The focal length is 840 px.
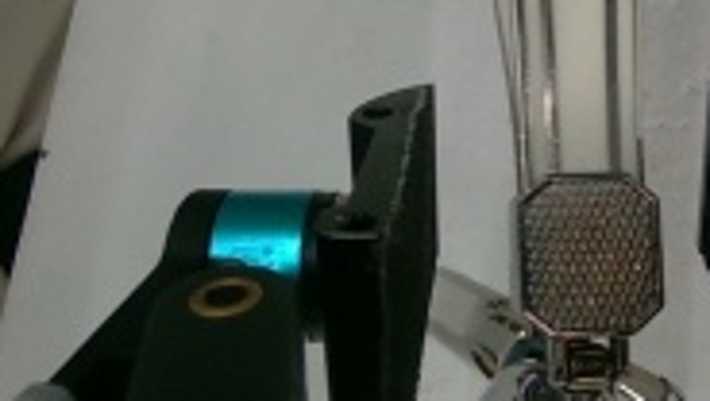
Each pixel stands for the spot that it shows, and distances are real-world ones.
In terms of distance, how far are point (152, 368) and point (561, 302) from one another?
0.209 feet

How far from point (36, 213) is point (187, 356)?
0.21 meters

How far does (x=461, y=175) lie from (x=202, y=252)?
0.561 feet

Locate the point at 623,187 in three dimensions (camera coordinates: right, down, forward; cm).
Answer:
(3.6, -0.2, 11.0)

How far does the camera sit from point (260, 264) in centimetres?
8.4

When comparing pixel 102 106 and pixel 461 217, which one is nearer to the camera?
pixel 461 217

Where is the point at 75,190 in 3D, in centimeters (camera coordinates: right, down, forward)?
(-8.1, -0.4, 26.2)

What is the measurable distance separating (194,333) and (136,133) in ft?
0.66

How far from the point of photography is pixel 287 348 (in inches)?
2.71

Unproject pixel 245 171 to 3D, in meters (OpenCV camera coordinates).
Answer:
(-0.032, -0.009, 0.258)

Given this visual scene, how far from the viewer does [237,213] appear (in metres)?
0.09

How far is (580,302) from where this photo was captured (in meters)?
0.11

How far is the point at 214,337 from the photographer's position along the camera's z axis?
7.1 cm

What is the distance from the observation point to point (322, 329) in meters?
0.08

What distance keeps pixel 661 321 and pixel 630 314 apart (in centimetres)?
13.0

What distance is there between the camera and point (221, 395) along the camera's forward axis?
0.212ft

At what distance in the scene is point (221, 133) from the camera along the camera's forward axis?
0.26m

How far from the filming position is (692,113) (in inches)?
9.64

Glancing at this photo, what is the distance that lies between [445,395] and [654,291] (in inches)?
5.14
